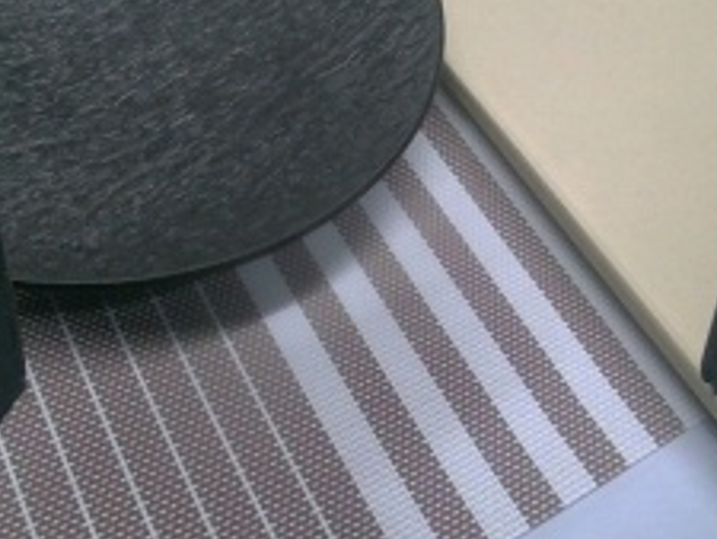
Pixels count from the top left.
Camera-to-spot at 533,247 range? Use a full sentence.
From the lens, the spot at 533,247 is about 22.1 cm away.

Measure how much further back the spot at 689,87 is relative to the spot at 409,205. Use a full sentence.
Depth-wise, the spot at 689,87 exceeds the spot at 409,205 by 3.9 cm.

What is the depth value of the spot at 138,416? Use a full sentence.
Along the camera's viewing axis, the spot at 138,416 is 17.7 cm out.

